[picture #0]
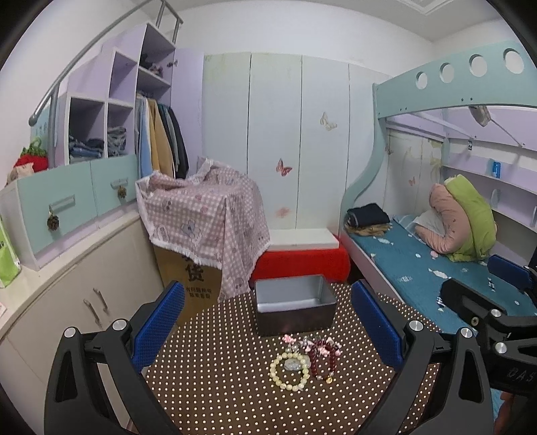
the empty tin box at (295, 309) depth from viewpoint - 32.8 cm
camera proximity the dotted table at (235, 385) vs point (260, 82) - the dotted table at (235, 385)
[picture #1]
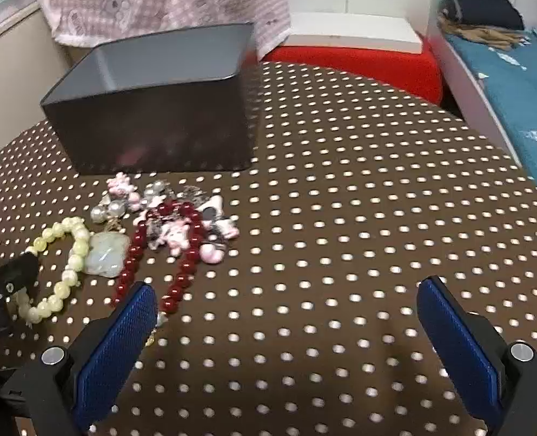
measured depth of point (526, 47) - 95.4 cm
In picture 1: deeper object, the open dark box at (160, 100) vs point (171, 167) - point (171, 167)
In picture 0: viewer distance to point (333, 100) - 139.2 cm
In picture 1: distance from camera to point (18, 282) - 15.0 cm
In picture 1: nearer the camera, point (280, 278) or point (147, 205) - point (280, 278)
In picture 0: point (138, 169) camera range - 95.7 cm
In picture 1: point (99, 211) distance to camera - 19.8 cm
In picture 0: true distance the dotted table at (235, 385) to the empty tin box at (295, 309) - 16.4 cm
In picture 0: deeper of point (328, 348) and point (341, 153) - point (341, 153)
